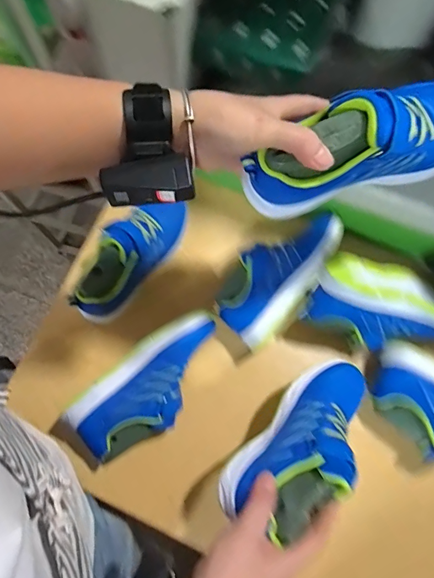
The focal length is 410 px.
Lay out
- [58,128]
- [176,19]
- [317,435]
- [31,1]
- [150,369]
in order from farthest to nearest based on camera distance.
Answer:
1. [31,1]
2. [150,369]
3. [317,435]
4. [176,19]
5. [58,128]

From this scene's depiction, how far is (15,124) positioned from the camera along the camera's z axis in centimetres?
27.3

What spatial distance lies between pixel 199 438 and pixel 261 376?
118mm

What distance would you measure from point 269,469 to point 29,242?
1264 mm

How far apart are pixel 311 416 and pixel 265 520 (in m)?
0.115

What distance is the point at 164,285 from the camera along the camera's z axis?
0.624m

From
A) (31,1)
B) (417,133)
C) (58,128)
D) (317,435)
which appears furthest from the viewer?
(31,1)

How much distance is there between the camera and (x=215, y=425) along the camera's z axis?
58.1cm

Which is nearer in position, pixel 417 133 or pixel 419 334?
pixel 417 133

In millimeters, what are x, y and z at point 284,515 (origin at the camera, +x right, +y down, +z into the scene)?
(65, 220, 432)

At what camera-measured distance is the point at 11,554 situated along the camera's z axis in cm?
22.1

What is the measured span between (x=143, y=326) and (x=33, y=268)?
0.966 m

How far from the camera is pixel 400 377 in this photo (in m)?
0.545

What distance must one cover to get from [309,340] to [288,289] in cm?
9.6

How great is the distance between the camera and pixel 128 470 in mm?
562

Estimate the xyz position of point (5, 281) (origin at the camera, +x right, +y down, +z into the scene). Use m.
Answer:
(-0.730, -0.029, 1.398)

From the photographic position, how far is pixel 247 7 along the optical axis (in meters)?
0.439

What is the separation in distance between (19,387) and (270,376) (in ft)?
1.138

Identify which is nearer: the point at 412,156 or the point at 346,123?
the point at 346,123

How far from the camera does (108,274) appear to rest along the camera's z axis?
531 millimetres

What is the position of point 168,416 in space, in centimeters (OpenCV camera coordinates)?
(-6.2, 15.7, 53.0)

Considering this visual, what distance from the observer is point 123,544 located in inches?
21.86

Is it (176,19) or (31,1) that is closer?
(176,19)
